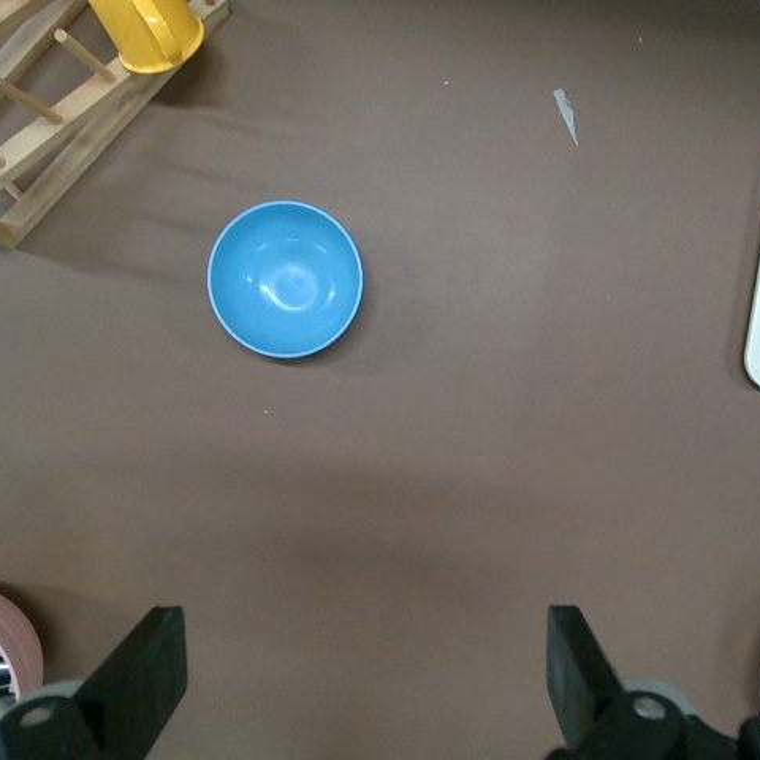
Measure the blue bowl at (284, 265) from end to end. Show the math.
Real size ≈ 13.7 cm
Edges: (285, 201), (285, 358)
Size in the image = 358 − 201 = 157 px
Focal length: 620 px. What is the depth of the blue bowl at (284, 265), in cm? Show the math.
Distance = focal length × real size / size in the image = 620 × 13.7 / 157 = 54.1 cm
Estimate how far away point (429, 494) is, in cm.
59.5
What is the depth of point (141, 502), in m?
0.596
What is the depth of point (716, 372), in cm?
58.6
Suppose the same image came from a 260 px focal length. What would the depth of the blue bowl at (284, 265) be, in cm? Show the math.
Distance = focal length × real size / size in the image = 260 × 13.7 / 157 = 22.7 cm
